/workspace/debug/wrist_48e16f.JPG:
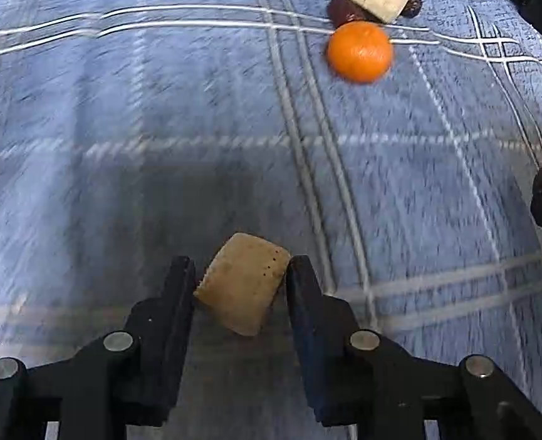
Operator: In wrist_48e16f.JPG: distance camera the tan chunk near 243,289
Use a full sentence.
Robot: The tan chunk near 243,289 has a depth from the camera of 107 mm.
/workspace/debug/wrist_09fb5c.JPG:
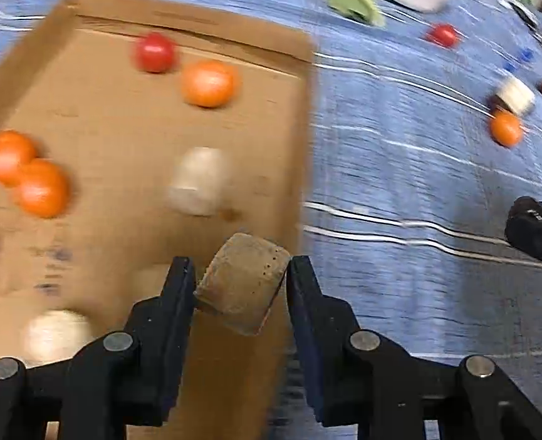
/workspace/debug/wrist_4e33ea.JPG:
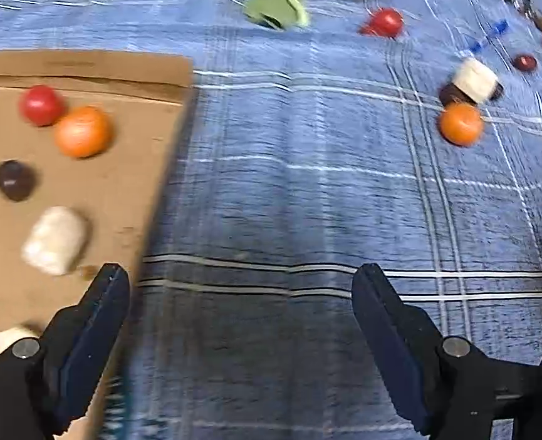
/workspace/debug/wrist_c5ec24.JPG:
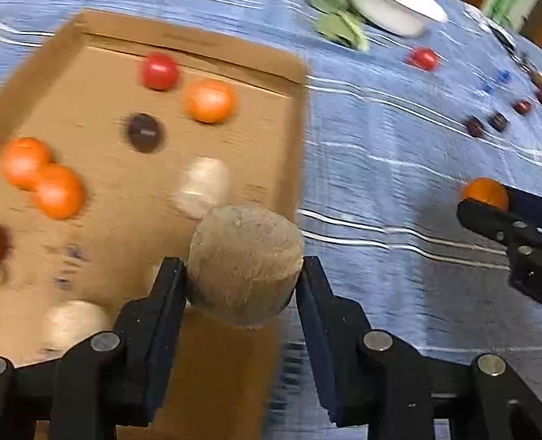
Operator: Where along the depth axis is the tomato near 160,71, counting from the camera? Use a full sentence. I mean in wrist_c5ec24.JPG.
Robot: By my estimate, the tomato near 160,71 is 266 mm from the camera.
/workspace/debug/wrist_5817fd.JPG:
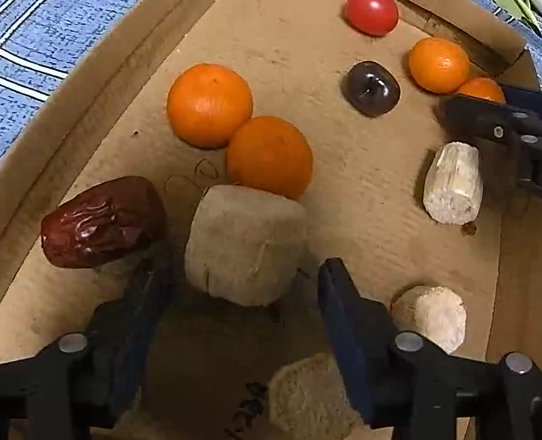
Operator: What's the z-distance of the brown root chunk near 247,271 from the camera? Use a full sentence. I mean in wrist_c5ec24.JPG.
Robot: From where the picture was taken, the brown root chunk near 247,271 is about 105 mm away.
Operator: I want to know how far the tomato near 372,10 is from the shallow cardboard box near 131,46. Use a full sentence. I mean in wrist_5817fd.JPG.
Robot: Taking depth into account, the tomato near 372,10 and the shallow cardboard box near 131,46 are 136 mm apart.
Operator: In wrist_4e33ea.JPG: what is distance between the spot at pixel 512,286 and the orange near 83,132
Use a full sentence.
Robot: A straight line from the spot at pixel 512,286 to the orange near 83,132 would be 287 mm long.
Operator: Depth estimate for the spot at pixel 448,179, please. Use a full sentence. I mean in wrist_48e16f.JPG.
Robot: By my estimate, the spot at pixel 448,179 is 175 mm from the camera.
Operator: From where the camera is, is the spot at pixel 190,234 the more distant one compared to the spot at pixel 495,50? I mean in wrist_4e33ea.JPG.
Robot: No
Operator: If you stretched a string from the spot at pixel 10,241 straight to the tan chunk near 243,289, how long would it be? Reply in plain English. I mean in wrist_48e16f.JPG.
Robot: Straight-line distance, the spot at pixel 10,241 to the tan chunk near 243,289: 94 mm.
